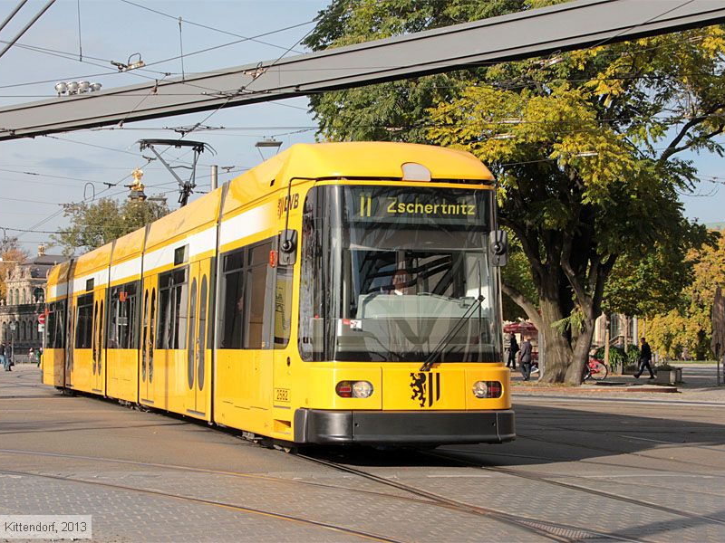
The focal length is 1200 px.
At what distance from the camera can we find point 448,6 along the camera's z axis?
33.3 m

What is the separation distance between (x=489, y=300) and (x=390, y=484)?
228 cm

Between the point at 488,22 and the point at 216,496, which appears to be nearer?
the point at 216,496

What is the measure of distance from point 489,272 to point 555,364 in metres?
23.8

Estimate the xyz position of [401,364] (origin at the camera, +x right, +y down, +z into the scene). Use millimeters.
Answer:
(372, 897, 11629)

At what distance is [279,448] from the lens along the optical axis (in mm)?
13890

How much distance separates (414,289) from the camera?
38.3ft

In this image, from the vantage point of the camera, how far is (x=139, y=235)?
2181 centimetres

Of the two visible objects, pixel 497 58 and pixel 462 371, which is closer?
pixel 462 371

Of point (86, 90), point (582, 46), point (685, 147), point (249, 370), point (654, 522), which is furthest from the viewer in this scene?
point (685, 147)

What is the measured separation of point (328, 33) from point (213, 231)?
21.7 m

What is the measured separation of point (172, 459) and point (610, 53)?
21.1 metres

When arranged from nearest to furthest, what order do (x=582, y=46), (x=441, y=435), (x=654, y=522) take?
(x=654, y=522) → (x=441, y=435) → (x=582, y=46)

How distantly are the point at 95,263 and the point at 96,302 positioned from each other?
40.8 inches

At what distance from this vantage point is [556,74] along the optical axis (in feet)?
102

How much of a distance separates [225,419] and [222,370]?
0.62m

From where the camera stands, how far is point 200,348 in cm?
1618

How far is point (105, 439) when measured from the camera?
608 inches

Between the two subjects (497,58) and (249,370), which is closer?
(249,370)

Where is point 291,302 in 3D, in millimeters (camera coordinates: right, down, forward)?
(-718, 316, 12150)

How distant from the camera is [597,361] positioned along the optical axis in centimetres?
4201

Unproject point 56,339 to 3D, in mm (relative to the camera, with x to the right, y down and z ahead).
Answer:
(-7670, 1716, 30135)

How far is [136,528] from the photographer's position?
26.3ft
